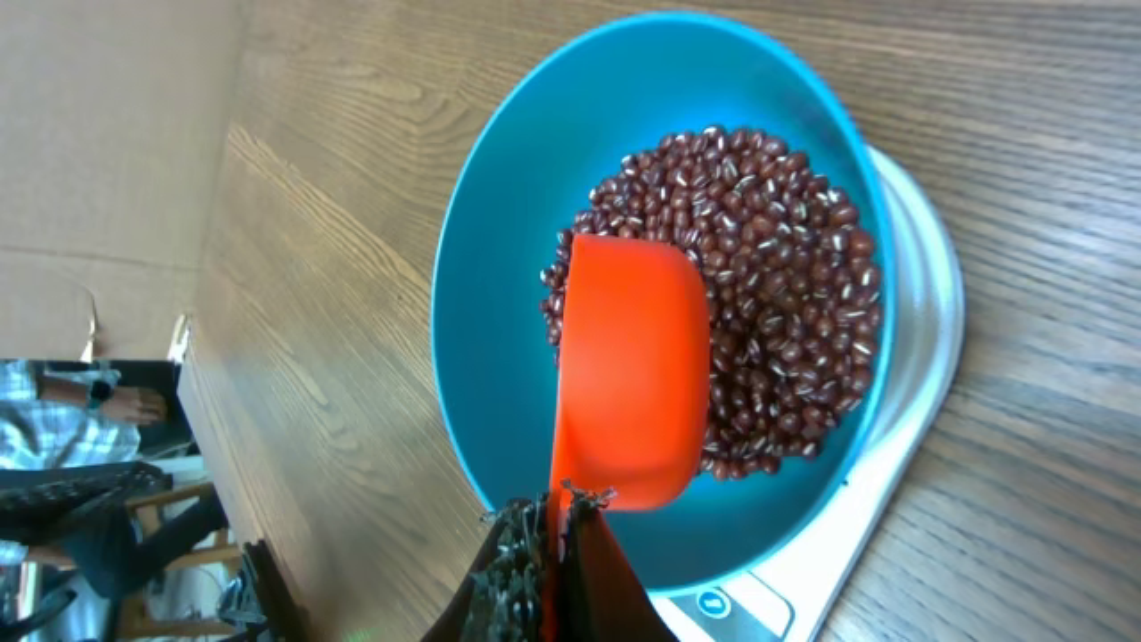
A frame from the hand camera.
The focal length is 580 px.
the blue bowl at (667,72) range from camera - 0.184 m
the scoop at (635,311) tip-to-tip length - 0.058 m
